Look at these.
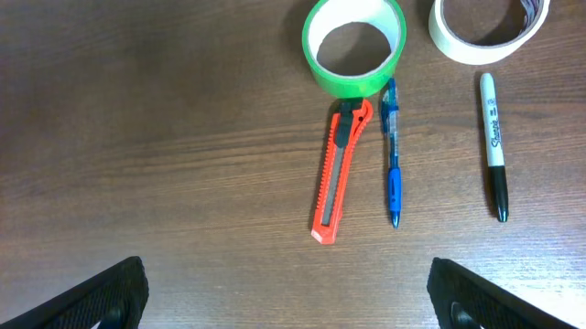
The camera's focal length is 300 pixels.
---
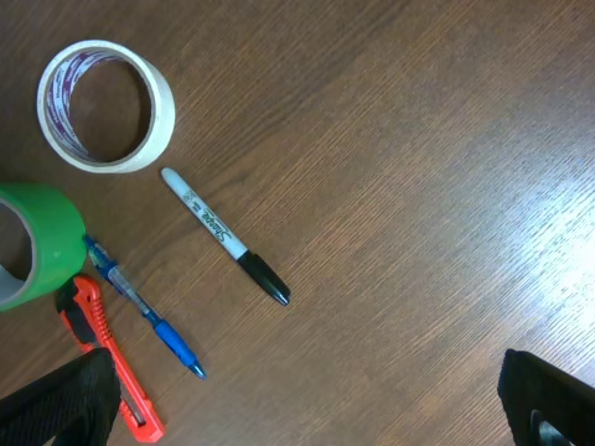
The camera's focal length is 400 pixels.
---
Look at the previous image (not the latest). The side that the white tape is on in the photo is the right.
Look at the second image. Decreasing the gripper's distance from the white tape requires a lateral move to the left.
